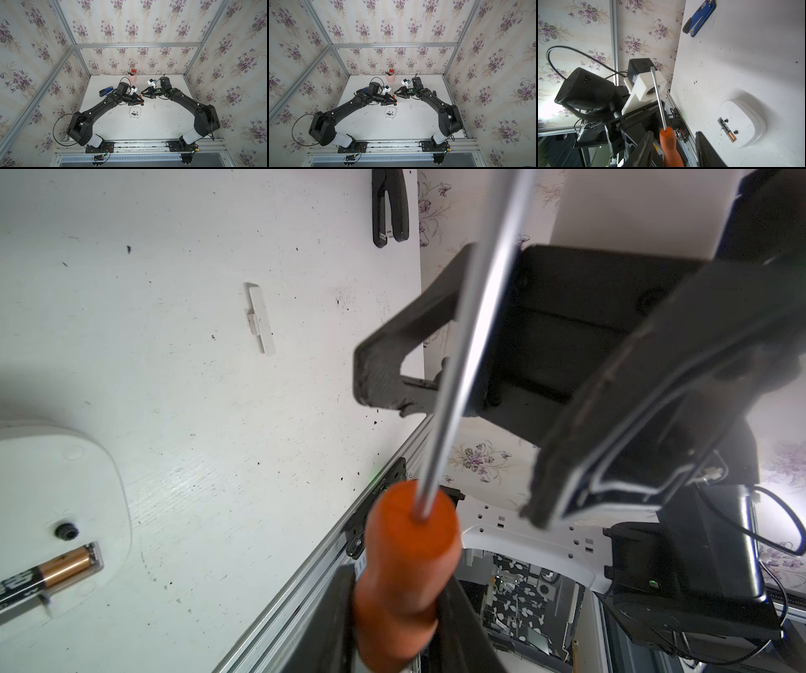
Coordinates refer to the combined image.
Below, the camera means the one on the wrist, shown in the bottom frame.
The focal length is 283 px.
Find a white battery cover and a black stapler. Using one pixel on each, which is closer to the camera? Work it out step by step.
White battery cover: at (259, 318), depth ~ 25.7 cm
Black stapler: at (399, 212), depth ~ 38.6 cm
Comparison: 25.7 < 38.6
Closer to the camera: white battery cover
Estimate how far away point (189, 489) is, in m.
0.223
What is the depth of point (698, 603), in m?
0.264
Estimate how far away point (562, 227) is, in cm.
9.9
